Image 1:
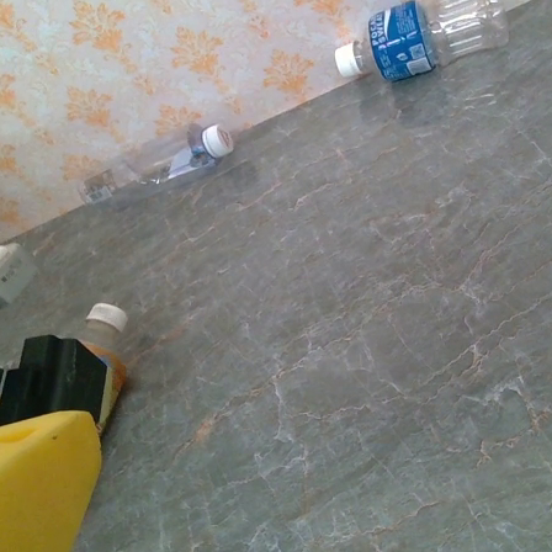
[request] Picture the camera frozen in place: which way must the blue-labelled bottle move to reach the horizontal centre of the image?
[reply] left
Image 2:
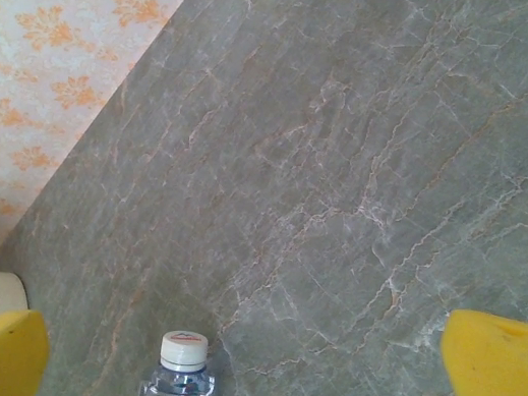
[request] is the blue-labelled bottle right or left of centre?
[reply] left
